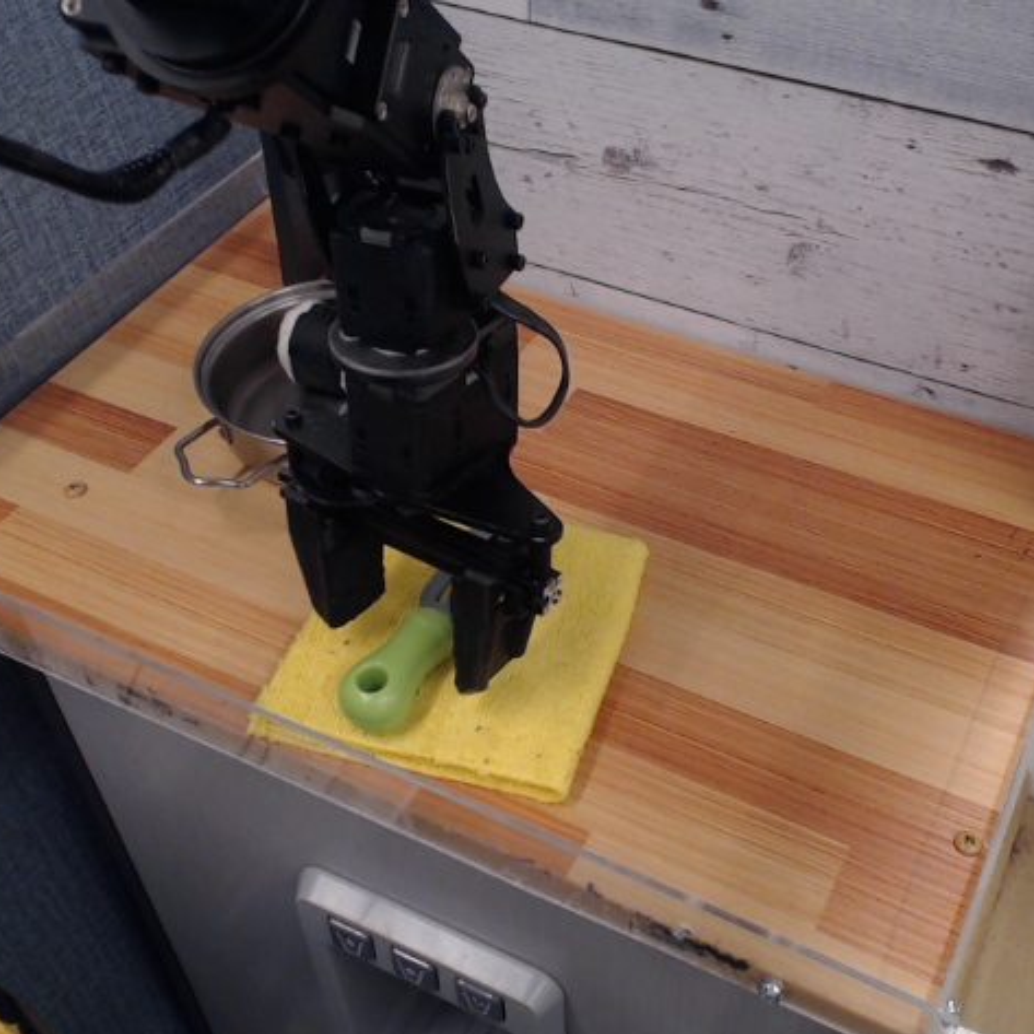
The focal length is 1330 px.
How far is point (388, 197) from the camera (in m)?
0.35
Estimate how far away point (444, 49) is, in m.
0.31
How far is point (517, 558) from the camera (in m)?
0.38
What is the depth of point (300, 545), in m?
0.41
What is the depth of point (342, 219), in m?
0.34
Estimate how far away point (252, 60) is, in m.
0.24
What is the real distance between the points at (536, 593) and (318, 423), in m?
0.09
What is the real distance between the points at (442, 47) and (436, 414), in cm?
9.9
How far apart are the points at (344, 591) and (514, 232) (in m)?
0.13
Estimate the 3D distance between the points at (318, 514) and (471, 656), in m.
0.06
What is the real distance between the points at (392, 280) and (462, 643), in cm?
11.1
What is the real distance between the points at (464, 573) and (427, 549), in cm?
2.2
